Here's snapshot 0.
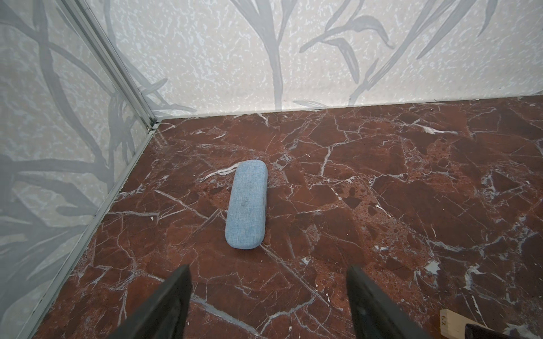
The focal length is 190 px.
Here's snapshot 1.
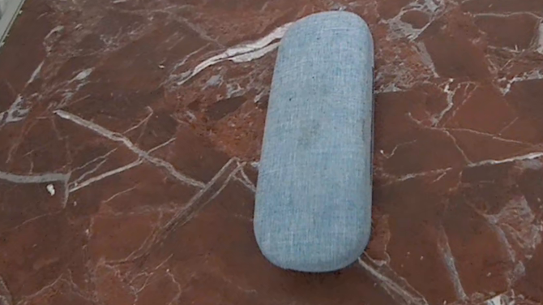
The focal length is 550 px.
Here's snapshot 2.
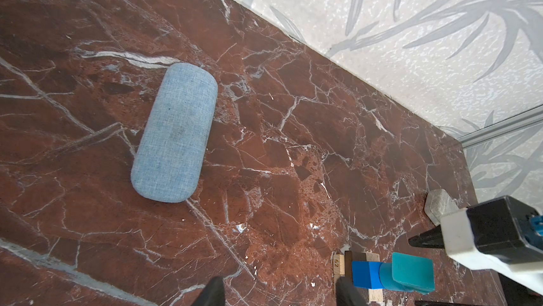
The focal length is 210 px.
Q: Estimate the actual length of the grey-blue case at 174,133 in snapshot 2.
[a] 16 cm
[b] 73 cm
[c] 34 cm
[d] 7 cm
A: [a] 16 cm
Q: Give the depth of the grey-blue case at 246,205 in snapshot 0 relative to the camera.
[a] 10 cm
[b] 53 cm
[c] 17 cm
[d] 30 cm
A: [d] 30 cm
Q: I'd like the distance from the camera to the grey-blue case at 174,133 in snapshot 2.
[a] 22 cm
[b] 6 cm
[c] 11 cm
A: [a] 22 cm
